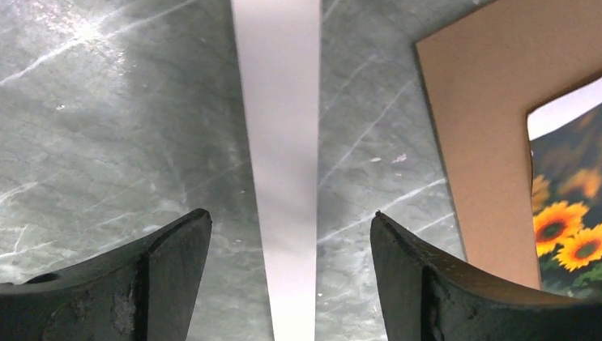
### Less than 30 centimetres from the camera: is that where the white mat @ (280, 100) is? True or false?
True

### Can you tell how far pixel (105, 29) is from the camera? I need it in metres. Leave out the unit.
0.115

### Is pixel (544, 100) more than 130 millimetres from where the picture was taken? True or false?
True

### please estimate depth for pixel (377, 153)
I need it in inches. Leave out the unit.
6.5

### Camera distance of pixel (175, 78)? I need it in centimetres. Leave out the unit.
12.8

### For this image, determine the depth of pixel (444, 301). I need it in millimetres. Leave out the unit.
70

